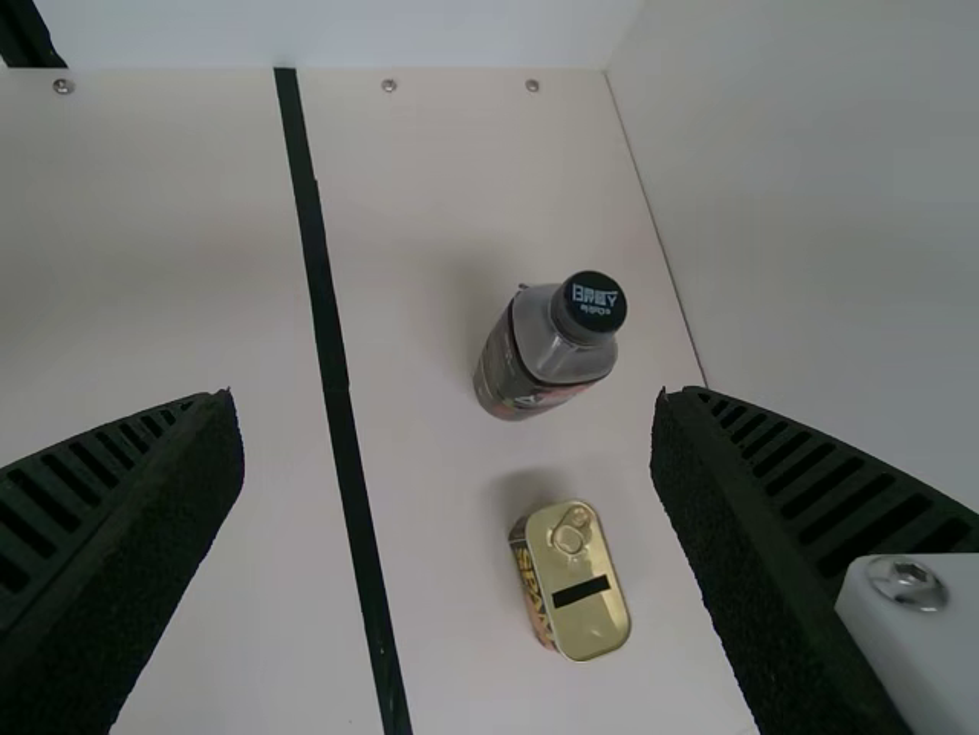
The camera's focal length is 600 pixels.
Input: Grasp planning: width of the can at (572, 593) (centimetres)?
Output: 6.4 centimetres
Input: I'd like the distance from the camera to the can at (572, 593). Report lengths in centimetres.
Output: It's roughly 39.6 centimetres from the lens.
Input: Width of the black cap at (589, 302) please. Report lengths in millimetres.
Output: About 38 millimetres.
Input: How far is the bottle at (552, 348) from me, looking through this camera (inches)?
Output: Estimated at 13.7 inches.
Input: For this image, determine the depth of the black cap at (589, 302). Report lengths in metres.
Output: Depth: 0.330 metres.
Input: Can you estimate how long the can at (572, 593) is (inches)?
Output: That's around 3.9 inches.
